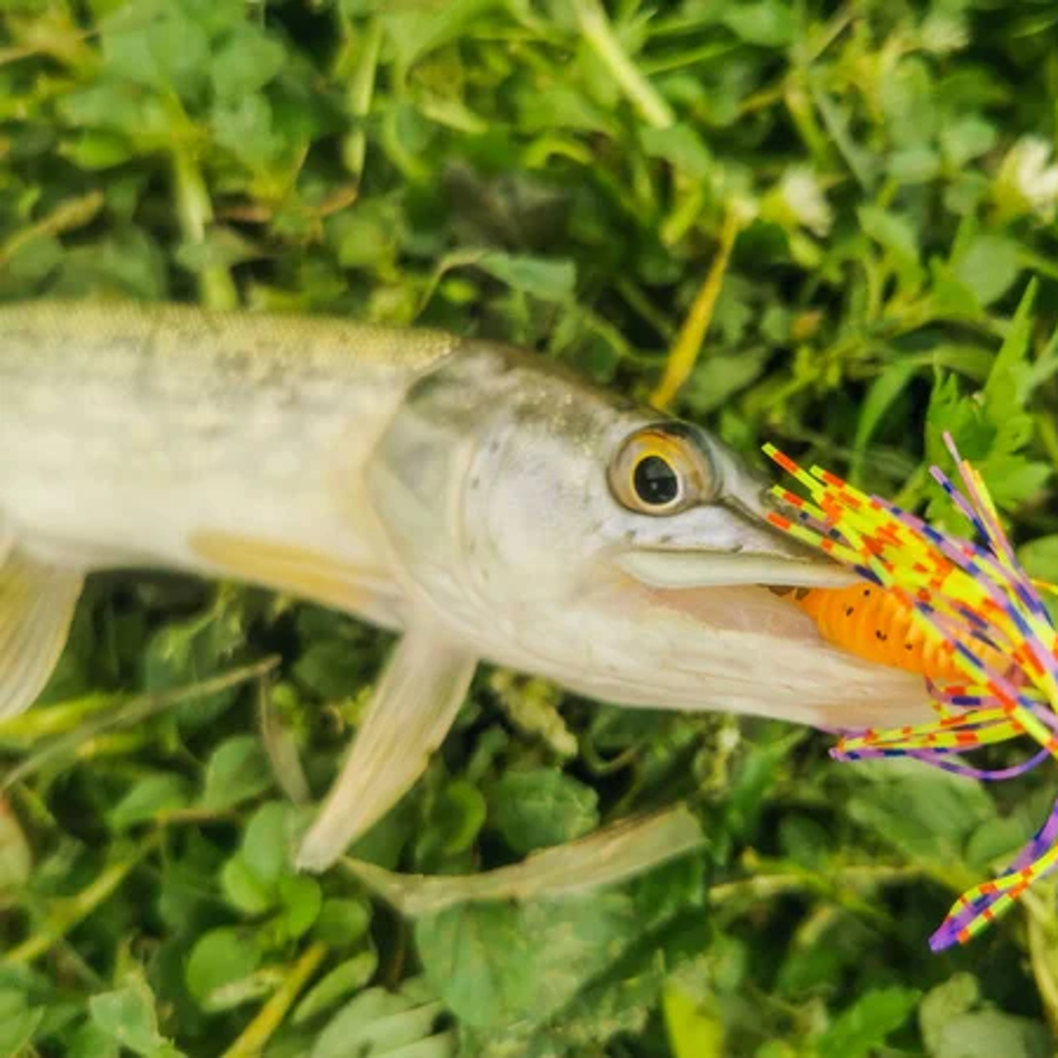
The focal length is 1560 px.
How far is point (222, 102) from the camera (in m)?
0.194
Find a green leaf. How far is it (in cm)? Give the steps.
Pixel: (548, 868)
Opposite edges: (375, 892), (704, 835)
Size in pixels = sqrt((704 - 375)^2 + (892 - 835)^2) = 334 px
Real size: about 4.0 cm
Distance = focal length * real size / size in pixels = 1560 * 4.0 / 334 = 18.7 cm
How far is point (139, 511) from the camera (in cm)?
18.7
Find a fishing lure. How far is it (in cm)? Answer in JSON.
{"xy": [1002, 654], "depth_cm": 15.4}
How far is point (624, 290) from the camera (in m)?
0.201
